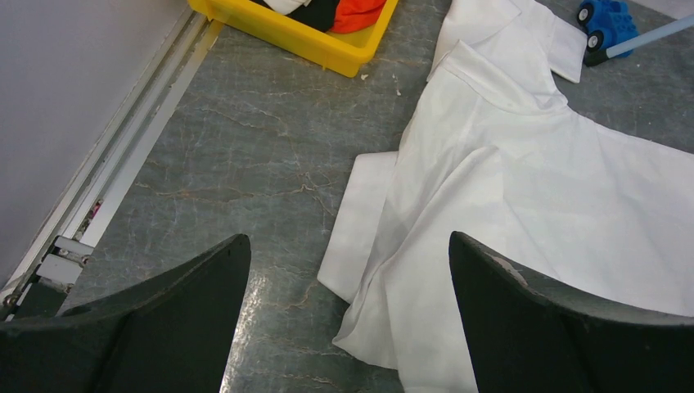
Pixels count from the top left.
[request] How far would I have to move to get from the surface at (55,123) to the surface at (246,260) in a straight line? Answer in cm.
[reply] 33.2 cm
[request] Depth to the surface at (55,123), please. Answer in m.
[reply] 0.343 m
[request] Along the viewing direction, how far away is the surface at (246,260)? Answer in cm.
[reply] 14.6 cm
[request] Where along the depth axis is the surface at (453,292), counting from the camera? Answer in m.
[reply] 0.352 m
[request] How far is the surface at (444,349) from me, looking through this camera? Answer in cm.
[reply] 33.7 cm
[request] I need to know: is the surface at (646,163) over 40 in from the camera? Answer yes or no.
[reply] no
